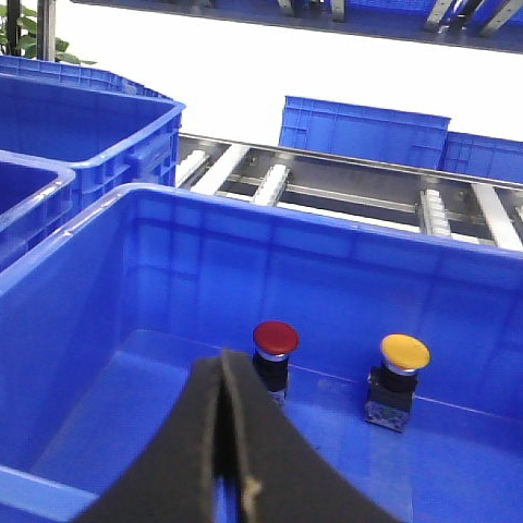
Imagine showing someone this image flipped left-to-right; which object would they see farther right, the yellow cap seen at (404, 351) or the red button seen at (276, 338)? Answer: The red button.
In a pixel editor, which arrow, right or left, would you hold to drag a marker placed on the red button seen at (276, 338) over to the yellow cap seen at (404, 351)? Answer: Right.
Which way should the camera turn, left or right, for the box seen at (359, 131) to leave the frame before whatever is at the centre of the current view does? Answer: Left.
